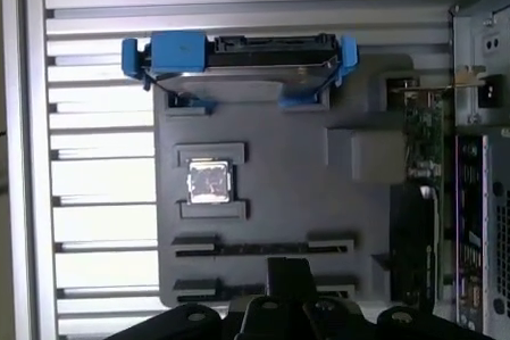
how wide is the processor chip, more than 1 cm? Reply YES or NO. YES.
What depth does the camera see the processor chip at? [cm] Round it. The camera is 36 cm from the processor chip.
